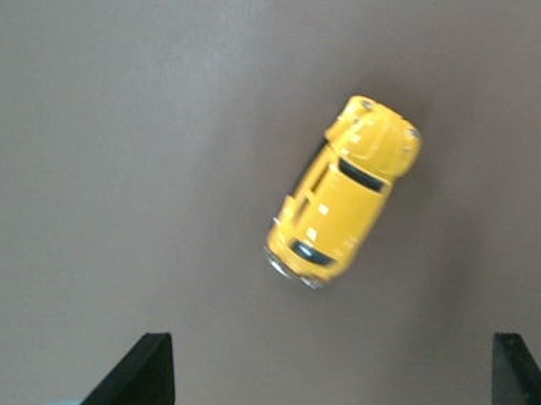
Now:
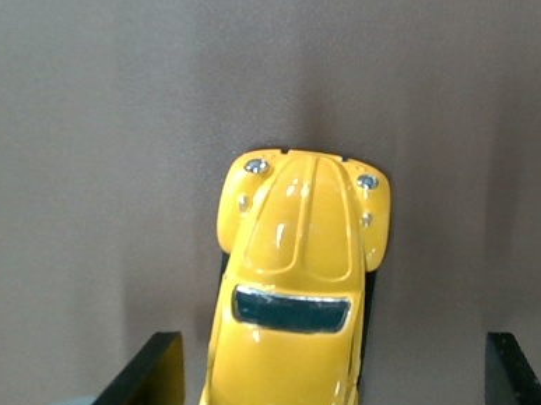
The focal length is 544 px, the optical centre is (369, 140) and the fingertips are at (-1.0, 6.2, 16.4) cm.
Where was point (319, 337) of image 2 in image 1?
[369, 191]
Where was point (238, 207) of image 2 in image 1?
[352, 120]
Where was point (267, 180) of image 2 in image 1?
[369, 114]
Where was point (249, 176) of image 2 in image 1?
[362, 108]
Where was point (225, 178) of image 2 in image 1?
[347, 102]
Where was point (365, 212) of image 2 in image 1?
[406, 147]
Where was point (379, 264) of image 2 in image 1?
[404, 175]
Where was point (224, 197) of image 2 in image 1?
[345, 112]
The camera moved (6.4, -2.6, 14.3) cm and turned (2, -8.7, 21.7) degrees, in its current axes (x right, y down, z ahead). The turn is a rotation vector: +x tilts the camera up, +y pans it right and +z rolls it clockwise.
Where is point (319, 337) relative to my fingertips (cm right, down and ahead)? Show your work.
In image 1: (369, 191)
Lens distortion: small
Corrected for the turn = (369, 191) rotated by (-2, 8.7, -21.7) degrees = (473, 191)
Parallax in x = 473 − 319 = 154 px
Pixels from centre = 473 − 369 = 104 px
Depth = (focal length × move right − pixels from centre × move ahead) ÷ parallax = (544 × 6.4 − 104 × 14.3) ÷ 154 = (3481.6 − 1487.2) ÷ 154 = 1994.4 ÷ 154 = 13.0 cm
Right of the camera = (x − centre x) × depth ÷ focal length = (319 − 369) × 13.0 ÷ 544 = -1.2 cm
Down from the camera = (y − centre y) × depth ÷ focal length = (337 − 140) × 13.0 ÷ 544 = 4.7 cm
From the fingertips = (right, down, depth) − fingertips = (-1.2, 4.7, 13.0) − (-1.0, 6.2, 16.4) = (-0.2, -1.5, -3.4) cm
Would closing now pinch that exact spot? no
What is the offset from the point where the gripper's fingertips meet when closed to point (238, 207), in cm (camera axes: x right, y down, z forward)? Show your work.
In image 1: (352, 120)
Lens distortion: small
Corrected for the turn = (352, 120) rotated by (-2, 8.7, -21.7) degrees = (430, 131)
Parallax in x = 430 − 238 = 192 px
Pixels from centre = 430 − 369 = 61 px
Depth = (focal length × move right − pixels from centre × move ahead) ÷ parallax = (544 × 6.4 − 61 × 14.3) ÷ 192 = (3481.6 − 872.3) ÷ 192 = 2609.3 ÷ 192 = 13.6 cm
Right of the camera = (x − centre x) × depth ÷ focal length = (238 − 369) × 13.6 ÷ 544 = -3.3 cm
Down from the camera = (y − centre y) × depth ÷ focal length = (207 − 140) × 13.6 ÷ 544 = 1.7 cm
From the fingertips = (right, down, depth) − fingertips = (-3.3, 1.7, 13.6) − (-1.0, 6.2, 16.4) = (-2.3, -4.5, -2.8) cm
Would closing now pinch that exact spot? no
